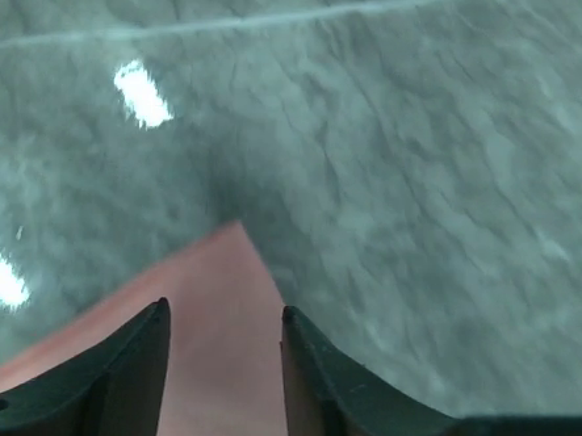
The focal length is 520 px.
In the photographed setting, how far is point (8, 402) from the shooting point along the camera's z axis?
0.071 m

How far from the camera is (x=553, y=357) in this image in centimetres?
20.5

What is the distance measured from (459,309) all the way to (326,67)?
0.099 m

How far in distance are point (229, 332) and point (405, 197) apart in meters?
0.077

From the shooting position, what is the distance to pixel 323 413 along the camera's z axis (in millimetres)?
74

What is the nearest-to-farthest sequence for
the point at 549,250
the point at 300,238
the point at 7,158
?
the point at 7,158
the point at 300,238
the point at 549,250

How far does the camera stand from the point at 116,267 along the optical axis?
0.163 meters

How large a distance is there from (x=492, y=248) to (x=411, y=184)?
0.132 feet

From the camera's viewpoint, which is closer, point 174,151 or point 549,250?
point 174,151

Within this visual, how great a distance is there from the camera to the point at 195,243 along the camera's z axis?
0.168 meters

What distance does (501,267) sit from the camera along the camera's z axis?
19.5 centimetres

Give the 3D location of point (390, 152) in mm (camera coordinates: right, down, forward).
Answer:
(33, -22, 180)

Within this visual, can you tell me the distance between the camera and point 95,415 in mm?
73

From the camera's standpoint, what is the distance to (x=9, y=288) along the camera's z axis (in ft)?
0.512

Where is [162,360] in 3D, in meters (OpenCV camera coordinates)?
(-0.033, 0.037, 0.128)

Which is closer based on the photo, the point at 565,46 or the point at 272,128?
the point at 272,128

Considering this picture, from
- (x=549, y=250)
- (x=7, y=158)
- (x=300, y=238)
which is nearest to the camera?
(x=7, y=158)

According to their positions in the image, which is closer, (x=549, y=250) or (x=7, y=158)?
(x=7, y=158)

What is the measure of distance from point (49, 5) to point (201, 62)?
4.8 centimetres

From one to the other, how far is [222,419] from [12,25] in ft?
0.474

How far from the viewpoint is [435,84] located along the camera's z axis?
18.1 cm

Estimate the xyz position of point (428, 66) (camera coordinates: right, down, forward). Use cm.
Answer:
(4.6, -5.0, 18.0)

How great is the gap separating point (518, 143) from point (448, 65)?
0.038 meters
